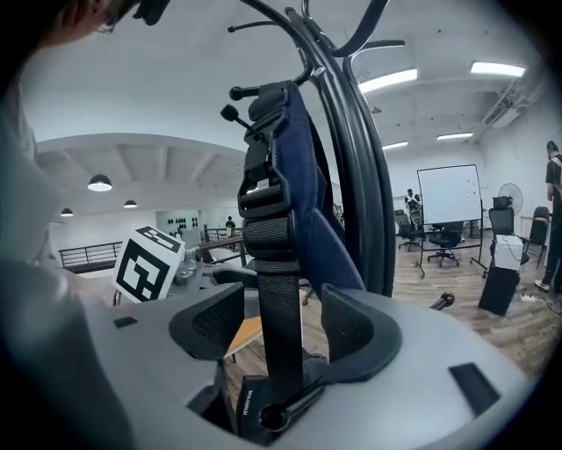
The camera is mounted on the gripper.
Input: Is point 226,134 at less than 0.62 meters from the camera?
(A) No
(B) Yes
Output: A
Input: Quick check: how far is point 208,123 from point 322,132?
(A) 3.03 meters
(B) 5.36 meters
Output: A
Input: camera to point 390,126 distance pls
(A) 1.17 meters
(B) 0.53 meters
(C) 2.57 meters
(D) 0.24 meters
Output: C
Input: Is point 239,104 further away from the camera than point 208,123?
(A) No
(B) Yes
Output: B
